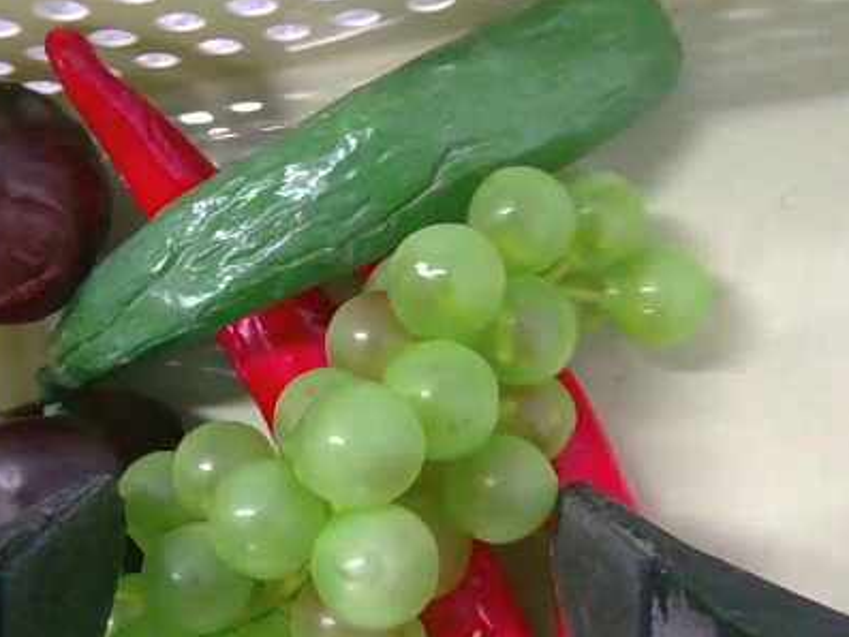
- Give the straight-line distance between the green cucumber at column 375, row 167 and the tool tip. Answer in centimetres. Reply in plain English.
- I estimate 5.8 cm.
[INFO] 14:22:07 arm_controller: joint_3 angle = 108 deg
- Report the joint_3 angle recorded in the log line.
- The joint_3 angle is 108 degrees.
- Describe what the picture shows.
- A gripper's dark fingers are positioned around a bunch of artificial-looking green grapes lying among other fake produce in a pale perforated basket.
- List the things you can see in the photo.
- There is a cucumber, a bunch of green grapes, red peppers, dark purple rounded items, a pale basket with holes and two dark gripper fingers.
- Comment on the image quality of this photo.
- Well lit but slightly soft, with shiny highlights.
